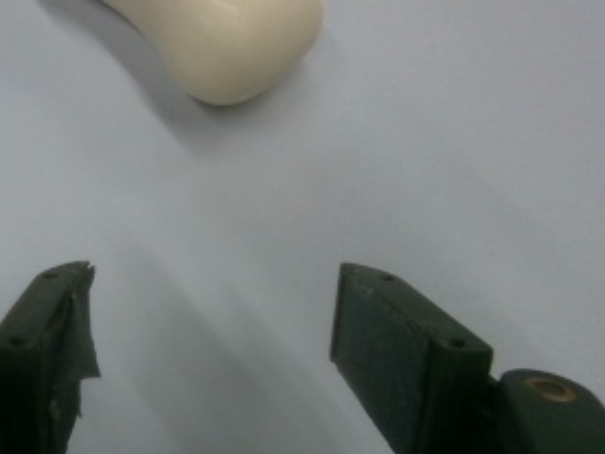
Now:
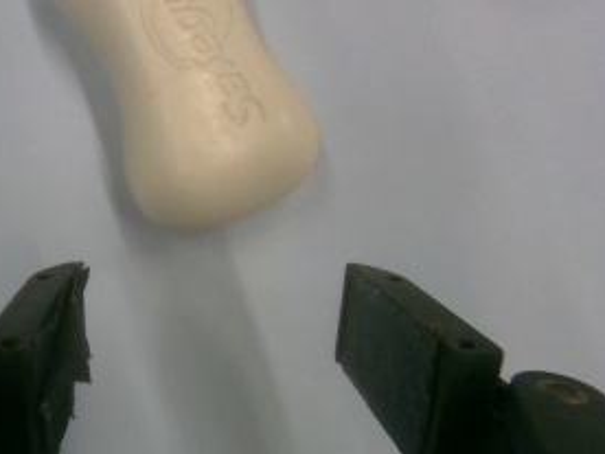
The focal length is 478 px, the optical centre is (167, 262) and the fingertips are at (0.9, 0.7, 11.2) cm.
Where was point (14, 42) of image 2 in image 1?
[31, 27]
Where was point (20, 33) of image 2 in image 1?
[34, 19]
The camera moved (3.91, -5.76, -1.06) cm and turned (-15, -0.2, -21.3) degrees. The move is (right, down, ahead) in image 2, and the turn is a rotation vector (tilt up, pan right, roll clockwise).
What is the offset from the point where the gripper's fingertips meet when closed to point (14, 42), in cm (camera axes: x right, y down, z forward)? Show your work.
Match in image 1: (31, 27)
Lens distortion: small
Without the rotation = (31, 27) rotated by (15, 0.2, 21.3) degrees = (145, -197)
Disparity in y = -197 - 42 = -239 px
Pixels from centre = -197 - 262 = -459 px
Depth = (focal length * move down - pixels from centre * move ahead) / disparity = (478 * (-5.76) - (-459) * (-1.06)) / (-239) = (-2753.28 - 486.54) / (-239) = -3239.82 / (-239) = 13.6 cm
Right of the camera = (x - centre x) * depth / focal length = (14 - 167) * 13.6 / 478 = -4.4 cm
Down from the camera = (y - centre y) * depth / focal length = (42 - 262) * 13.6 / 478 = -6.3 cm
From the fingertips = (right, down, depth) - fingertips = (-4.4, -6.3, 13.6) - (0.9, 0.7, 11.2) = (-5.3, -7.0, 2.4) cm
Between the fingers? no
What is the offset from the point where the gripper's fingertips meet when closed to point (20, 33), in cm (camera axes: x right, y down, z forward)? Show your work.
Match in image 1: (34, 19)
Lens distortion: small
Without the rotation = (34, 19) rotated by (15, 0.2, 21.3) degrees = (152, -207)
Disparity in y = -207 - 33 = -240 px
Pixels from centre = -207 - 262 = -469 px
Depth = (focal length * move down - pixels from centre * move ahead) / disparity = (478 * (-5.76) - (-469) * (-1.06)) / (-240) = (-2753.28 - 497.14) / (-240) = -3250.42 / (-240) = 13.5 cm
Right of the camera = (x - centre x) * depth / focal length = (20 - 167) * 13.5 / 478 = -4.2 cm
Down from the camera = (y - centre y) * depth / focal length = (33 - 262) * 13.5 / 478 = -6.5 cm
From the fingertips = (right, down, depth) - fingertips = (-4.2, -6.5, 13.5) - (0.9, 0.7, 11.2) = (-5.1, -7.2, 2.3) cm
Between the fingers? no
